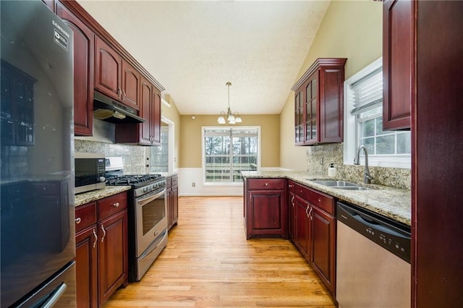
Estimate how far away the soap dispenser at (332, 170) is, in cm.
250.4
